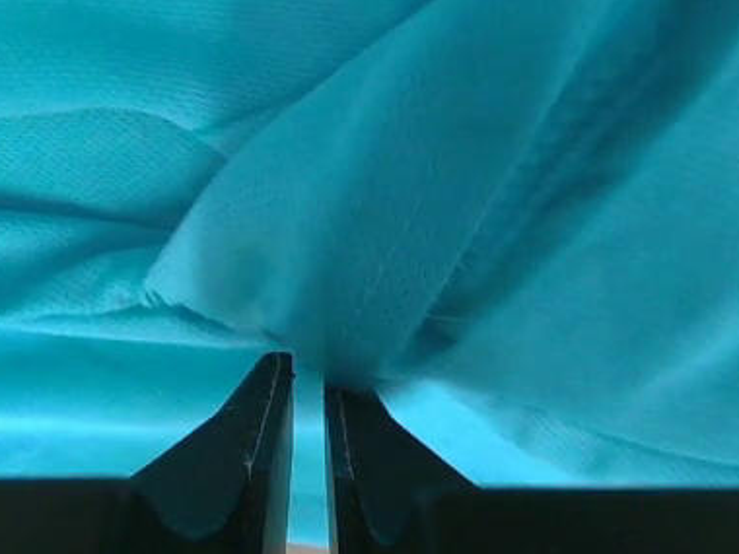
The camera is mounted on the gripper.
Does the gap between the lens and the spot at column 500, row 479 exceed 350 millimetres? no
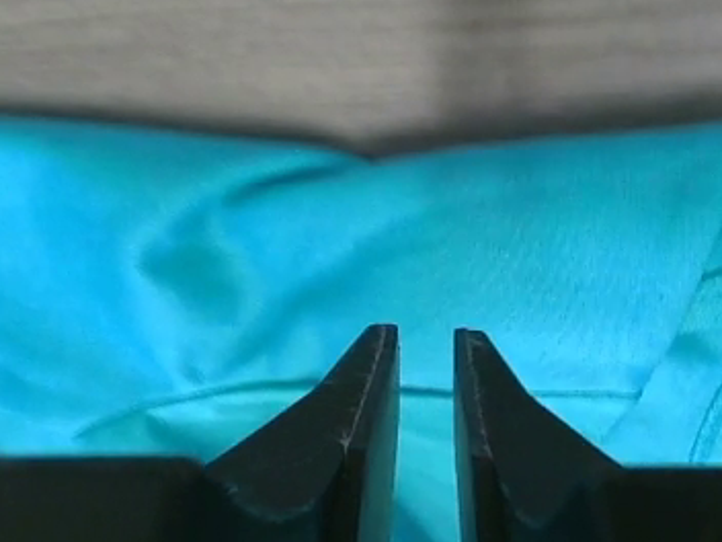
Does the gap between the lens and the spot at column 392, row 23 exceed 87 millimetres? yes
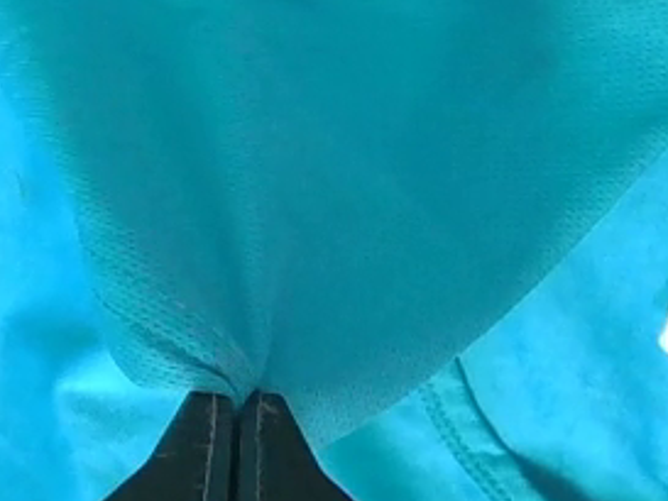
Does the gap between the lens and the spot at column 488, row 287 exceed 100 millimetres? yes
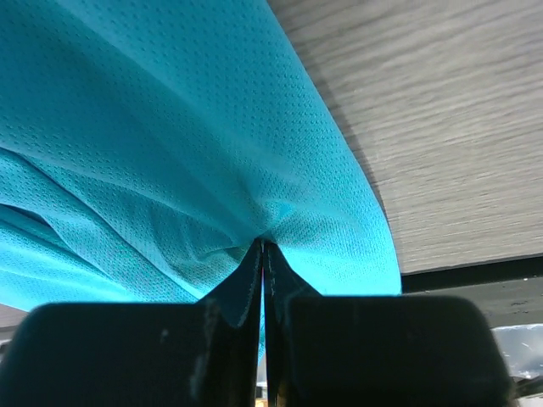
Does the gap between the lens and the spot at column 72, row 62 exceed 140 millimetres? no
